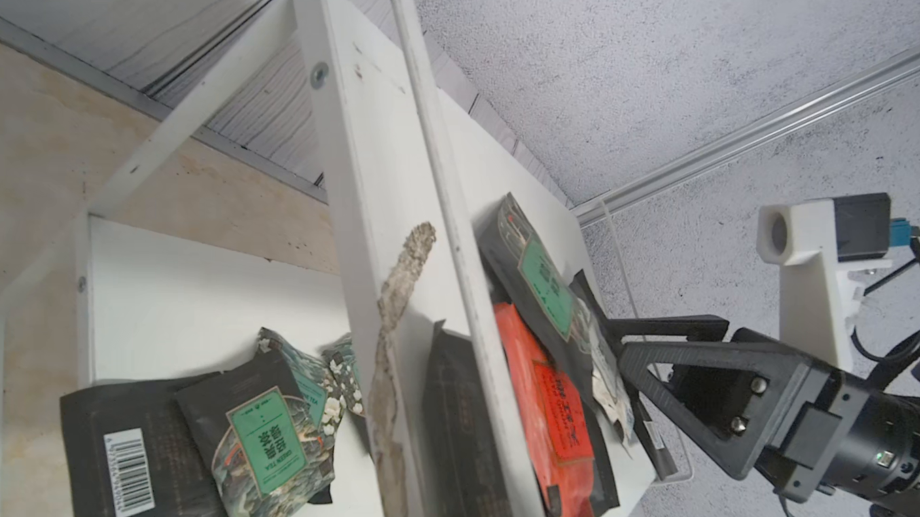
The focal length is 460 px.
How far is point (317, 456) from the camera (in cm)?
28.7
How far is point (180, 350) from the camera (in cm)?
24.7
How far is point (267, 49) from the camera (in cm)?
16.4
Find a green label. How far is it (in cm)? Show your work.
Location: (261, 419)
Opposite edges: (253, 399), (287, 480)
Size in the image = sqrt((287 - 253)^2 + (480 - 399)^2) = 88 px
Physical size ≈ 4.8 cm
Distance = focal length * physical size / size in the image = 460 * 4.8 / 88 = 25.1 cm
